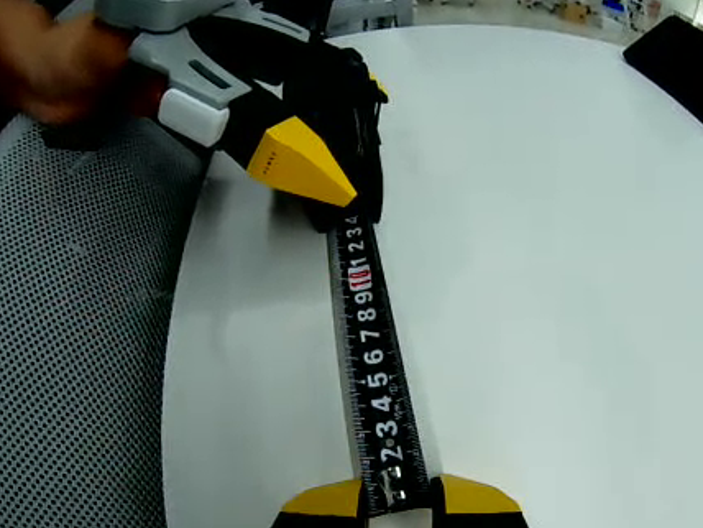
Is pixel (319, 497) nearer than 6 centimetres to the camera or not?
No
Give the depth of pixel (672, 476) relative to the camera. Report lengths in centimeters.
8.4 centimetres
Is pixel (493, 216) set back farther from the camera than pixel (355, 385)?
Yes
